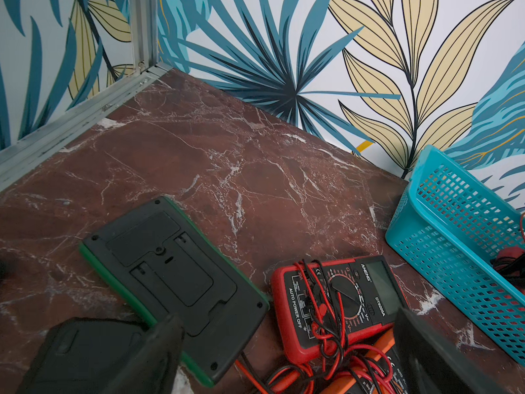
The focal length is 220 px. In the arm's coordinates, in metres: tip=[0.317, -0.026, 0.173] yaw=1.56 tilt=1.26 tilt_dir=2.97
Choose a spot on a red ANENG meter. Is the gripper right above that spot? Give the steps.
Red ANENG meter: pixel (351, 296)
Spot straight below the gripper: (222, 366)
Error right in the image ≈ 0.138 m
Error up in the image ≈ 0.070 m
Image right, in the arm's axes = (cos(yaw), sin(yaw)) = (cos(1.56), sin(1.56)) = (0.011, 1.000)
Image up, in the arm's axes = (-sin(yaw), cos(yaw)) = (-1.000, 0.011)
Move = error right · image right + error up · image up = 0.138 · (0.011, 1.000) + 0.070 · (-1.000, 0.011) = (-0.068, 0.139) m
New position = tip + move = (0.317, -0.026) + (-0.068, 0.139) = (0.249, 0.113) m
Length of the move = √((-0.068)² + 0.139²) = 0.155 m
Lined up (within 0.02 m)? 0.155 ≥ 0.02, so no
